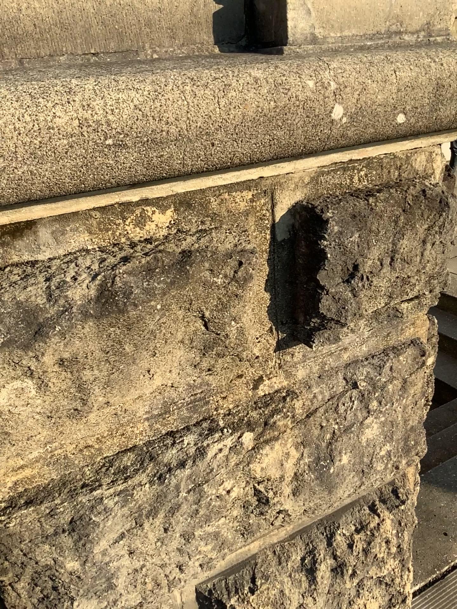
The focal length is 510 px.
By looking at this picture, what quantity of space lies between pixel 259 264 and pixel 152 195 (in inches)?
9.8

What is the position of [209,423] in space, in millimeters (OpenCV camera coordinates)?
(-38, 265, 1067)

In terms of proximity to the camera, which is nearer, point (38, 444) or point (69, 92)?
point (69, 92)

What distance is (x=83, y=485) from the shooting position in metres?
0.93

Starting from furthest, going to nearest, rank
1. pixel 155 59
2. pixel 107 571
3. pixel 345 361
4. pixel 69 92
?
pixel 345 361
pixel 107 571
pixel 155 59
pixel 69 92

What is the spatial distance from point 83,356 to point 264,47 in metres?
0.66

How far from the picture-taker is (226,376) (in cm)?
106

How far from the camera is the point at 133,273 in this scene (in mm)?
751

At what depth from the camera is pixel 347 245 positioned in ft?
3.25

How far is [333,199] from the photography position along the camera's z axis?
0.98 metres

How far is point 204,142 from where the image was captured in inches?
28.6

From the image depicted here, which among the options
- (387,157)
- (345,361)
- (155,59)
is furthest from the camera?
(345,361)

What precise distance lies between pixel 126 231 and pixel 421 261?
25.4 inches

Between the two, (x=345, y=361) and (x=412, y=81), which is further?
(x=345, y=361)

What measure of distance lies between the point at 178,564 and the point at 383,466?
583 millimetres

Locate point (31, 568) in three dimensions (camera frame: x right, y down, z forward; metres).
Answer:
(-0.36, 0.50, 0.92)

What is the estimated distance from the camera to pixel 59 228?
0.80 meters

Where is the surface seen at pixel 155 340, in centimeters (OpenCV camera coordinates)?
(-12, 7, 82)

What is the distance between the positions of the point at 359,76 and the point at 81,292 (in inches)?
22.0

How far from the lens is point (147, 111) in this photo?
2.21ft

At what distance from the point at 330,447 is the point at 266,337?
1.10ft

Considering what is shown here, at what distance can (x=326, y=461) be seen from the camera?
3.90ft

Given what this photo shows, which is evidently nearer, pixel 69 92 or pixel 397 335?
pixel 69 92
